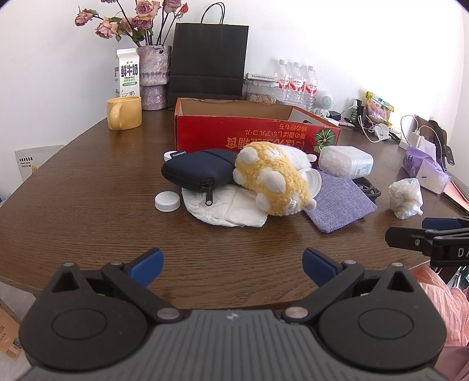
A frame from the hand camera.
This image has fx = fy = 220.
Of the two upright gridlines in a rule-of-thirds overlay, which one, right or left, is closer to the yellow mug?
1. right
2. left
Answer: 2.
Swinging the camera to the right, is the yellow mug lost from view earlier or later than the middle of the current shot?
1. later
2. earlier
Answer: 2.
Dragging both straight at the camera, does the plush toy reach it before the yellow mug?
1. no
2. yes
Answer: 2.
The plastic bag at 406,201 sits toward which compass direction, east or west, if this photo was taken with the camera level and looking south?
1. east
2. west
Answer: 2.
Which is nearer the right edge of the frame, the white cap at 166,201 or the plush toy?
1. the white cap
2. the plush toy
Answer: 2.
